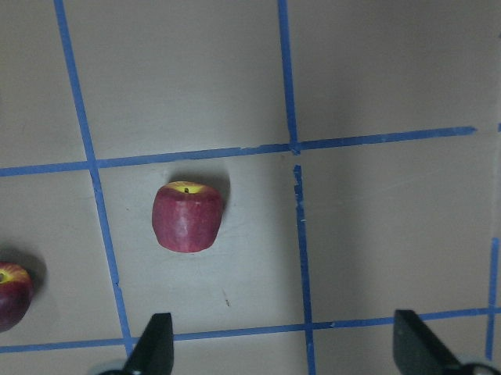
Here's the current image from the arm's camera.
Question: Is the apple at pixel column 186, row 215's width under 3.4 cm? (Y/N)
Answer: N

